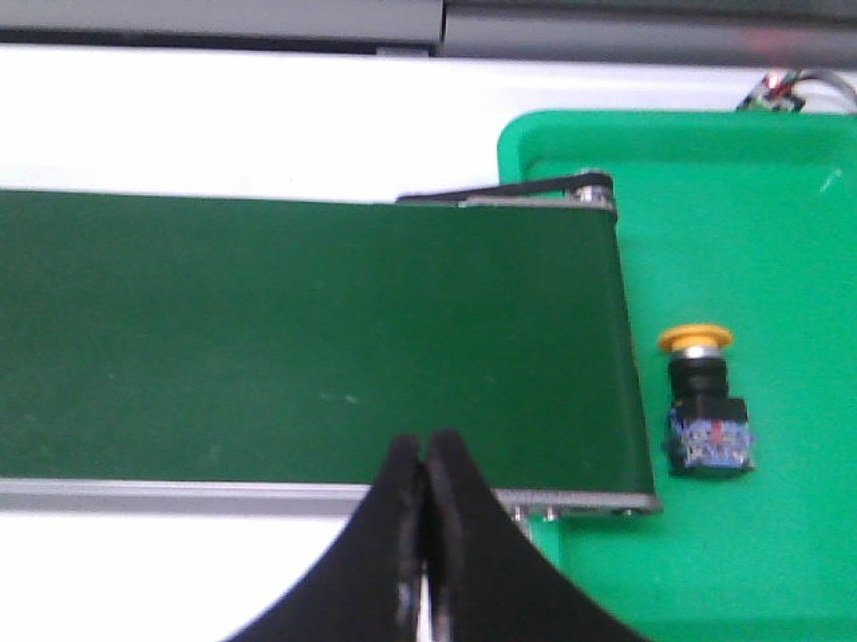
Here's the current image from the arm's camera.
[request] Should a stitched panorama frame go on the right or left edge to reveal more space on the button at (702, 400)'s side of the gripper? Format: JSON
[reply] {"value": "right"}
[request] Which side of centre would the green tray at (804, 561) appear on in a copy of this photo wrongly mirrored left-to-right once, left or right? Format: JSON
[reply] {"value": "left"}
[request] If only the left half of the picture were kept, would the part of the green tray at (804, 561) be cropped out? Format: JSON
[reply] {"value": "yes"}
